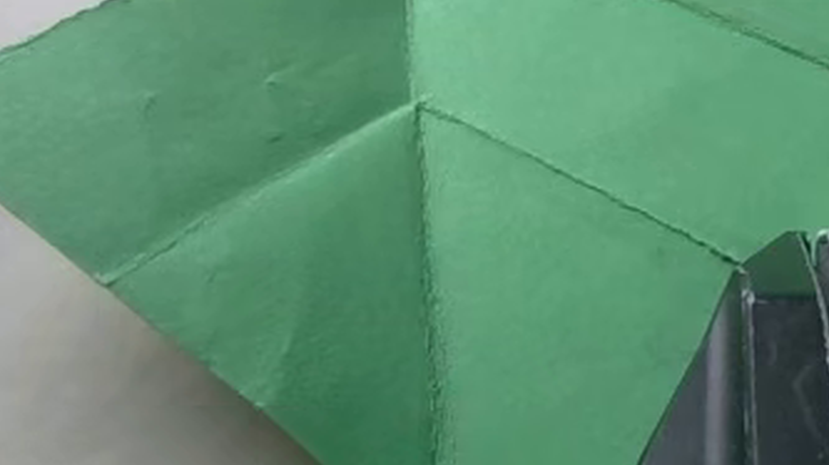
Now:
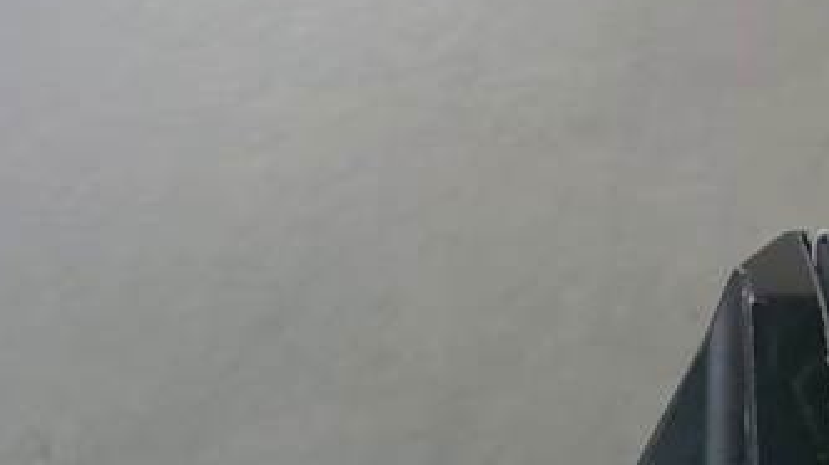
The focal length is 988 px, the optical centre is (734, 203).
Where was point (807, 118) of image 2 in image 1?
out of view
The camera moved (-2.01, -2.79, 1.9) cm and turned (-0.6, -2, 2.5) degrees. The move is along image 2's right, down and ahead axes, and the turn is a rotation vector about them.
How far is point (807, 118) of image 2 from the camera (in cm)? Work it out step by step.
Same point in image 1: out of view, so can't triangulate
Depth by eye ≈ 11.6 cm
